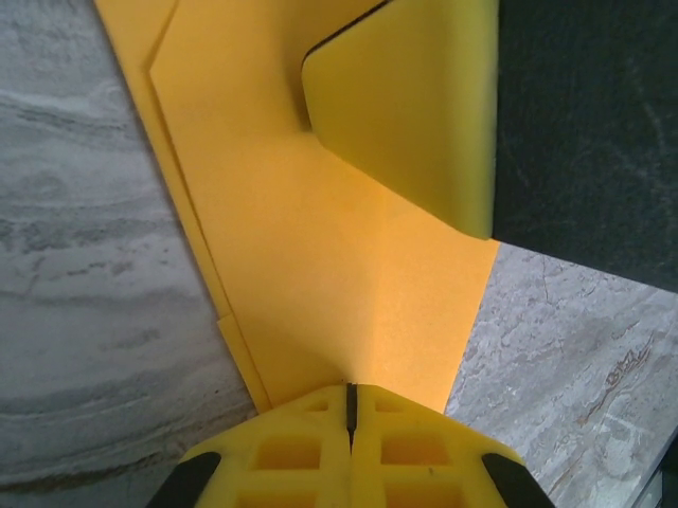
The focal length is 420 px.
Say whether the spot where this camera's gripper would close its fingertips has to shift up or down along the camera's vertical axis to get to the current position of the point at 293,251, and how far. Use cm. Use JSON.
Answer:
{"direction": "up", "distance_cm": 3.6}

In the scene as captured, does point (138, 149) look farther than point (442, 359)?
No

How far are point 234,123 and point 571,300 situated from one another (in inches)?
5.39

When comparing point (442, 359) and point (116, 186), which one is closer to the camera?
point (116, 186)

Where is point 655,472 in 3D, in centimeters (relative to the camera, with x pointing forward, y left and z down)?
(23.8, -18.0, 12.6)

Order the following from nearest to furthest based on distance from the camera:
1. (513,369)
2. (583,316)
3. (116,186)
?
(116,186)
(513,369)
(583,316)

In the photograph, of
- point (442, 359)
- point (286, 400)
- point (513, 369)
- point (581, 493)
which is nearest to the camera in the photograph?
point (286, 400)

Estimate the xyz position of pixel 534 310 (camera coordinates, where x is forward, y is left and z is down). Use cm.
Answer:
(13.8, -6.4, 1.9)

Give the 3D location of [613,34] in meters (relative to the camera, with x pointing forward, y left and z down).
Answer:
(0.042, -0.028, -0.023)

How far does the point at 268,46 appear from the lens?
73 millimetres

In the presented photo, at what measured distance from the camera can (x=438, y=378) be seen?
0.113 metres

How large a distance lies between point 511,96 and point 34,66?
0.063m

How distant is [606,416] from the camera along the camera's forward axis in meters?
0.186

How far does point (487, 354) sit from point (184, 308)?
9.2 centimetres

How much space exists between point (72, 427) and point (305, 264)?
0.154 feet

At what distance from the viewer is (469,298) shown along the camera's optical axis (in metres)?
0.116

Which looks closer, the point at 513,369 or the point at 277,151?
the point at 277,151

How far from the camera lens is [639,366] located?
20.2 centimetres

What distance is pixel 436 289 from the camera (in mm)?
107

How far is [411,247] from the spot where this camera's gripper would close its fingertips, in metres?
0.040

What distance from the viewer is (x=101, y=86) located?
61 mm

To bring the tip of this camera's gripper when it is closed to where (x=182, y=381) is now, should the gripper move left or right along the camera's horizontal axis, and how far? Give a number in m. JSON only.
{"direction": "left", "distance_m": 0.030}

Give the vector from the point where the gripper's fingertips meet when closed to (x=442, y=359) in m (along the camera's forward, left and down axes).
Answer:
(0.020, -0.025, -0.007)

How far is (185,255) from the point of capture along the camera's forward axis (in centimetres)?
7.1

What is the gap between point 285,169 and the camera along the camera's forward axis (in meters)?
0.078

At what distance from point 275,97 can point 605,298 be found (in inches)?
6.29
